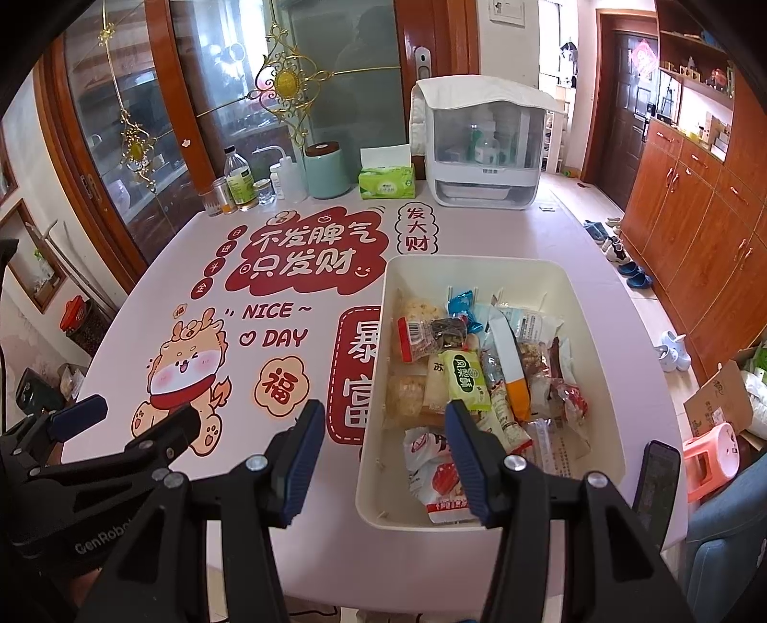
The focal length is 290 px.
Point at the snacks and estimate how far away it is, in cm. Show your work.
Position in the image: (480, 383)
Edges: (455, 349), (474, 414)
Size in the image = √((474 − 455)² + (414 − 349)²) = 68 px
True size ≈ 7.0 cm
Depth = focal length × true size ÷ size in the image = 290 × 7.0 ÷ 68 = 29.9 cm
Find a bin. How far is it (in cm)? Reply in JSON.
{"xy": [551, 299], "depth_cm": 36.1}
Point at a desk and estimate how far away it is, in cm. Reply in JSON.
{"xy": [336, 527], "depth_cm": 25.5}
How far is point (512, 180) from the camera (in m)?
0.516
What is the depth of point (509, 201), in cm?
58.1
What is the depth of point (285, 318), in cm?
44.2
